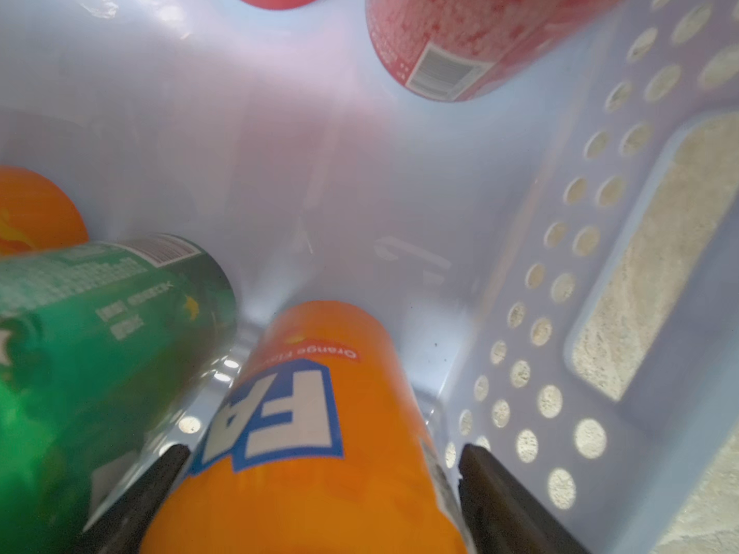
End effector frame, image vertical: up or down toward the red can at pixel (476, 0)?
up

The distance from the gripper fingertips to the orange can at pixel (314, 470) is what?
around 42 mm

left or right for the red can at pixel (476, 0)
right

